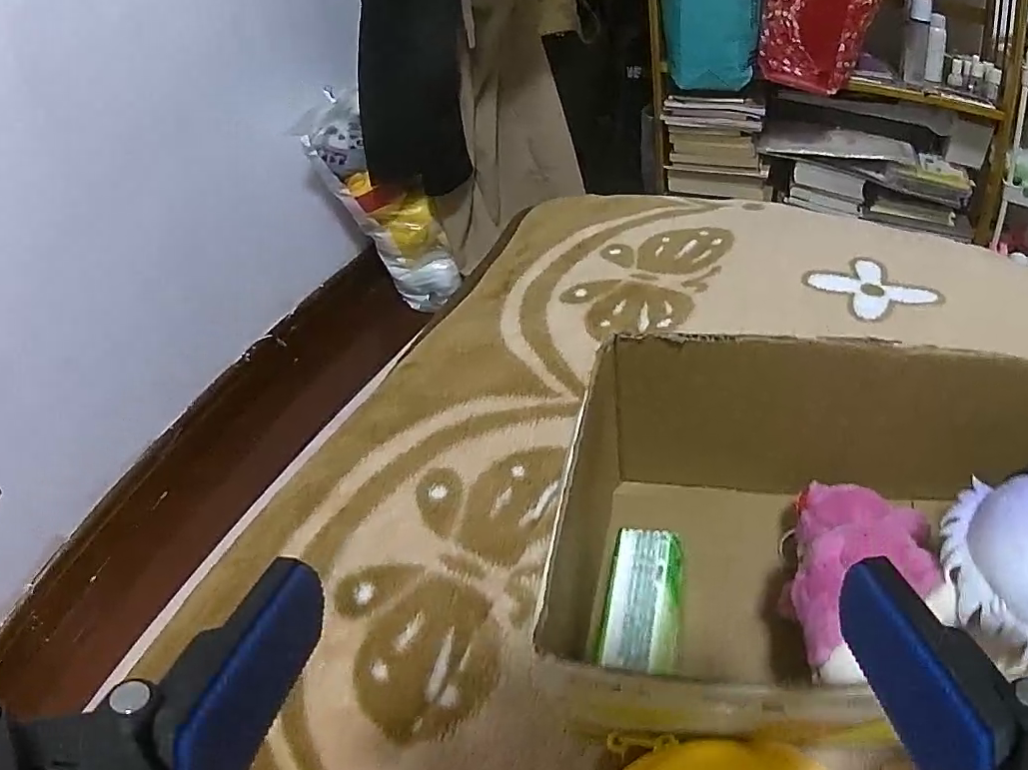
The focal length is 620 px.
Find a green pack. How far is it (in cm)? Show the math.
Pixel: (641, 598)
Edge pixels: (605, 595), (681, 605)
Size in the image = √((681 − 605)² + (605 − 595)²) = 77 px
True size ≈ 3.0 cm
Distance from the camera = focal length × true size / size in the image = 620 × 3.0 / 77 = 24.2 cm
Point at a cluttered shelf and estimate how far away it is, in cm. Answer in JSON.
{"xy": [841, 64], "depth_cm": 88.5}
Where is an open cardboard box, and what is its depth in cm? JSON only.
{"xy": [841, 384], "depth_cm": 25.8}
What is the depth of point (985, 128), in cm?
92.8
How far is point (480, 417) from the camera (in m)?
0.410
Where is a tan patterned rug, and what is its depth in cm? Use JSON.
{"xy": [791, 294], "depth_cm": 46.6}
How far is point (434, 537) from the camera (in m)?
0.338
